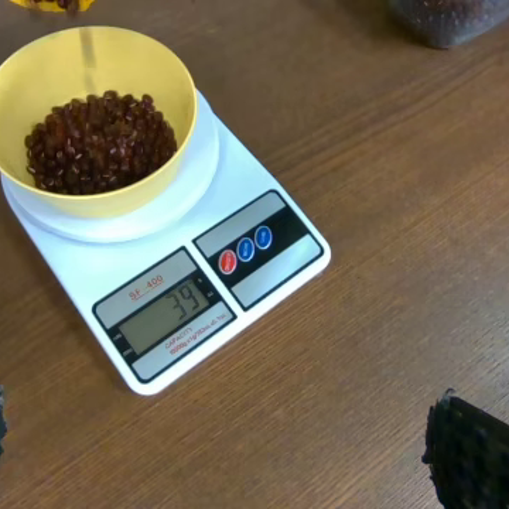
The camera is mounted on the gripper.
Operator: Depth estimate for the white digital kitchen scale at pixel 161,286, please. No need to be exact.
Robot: roughly 28 cm
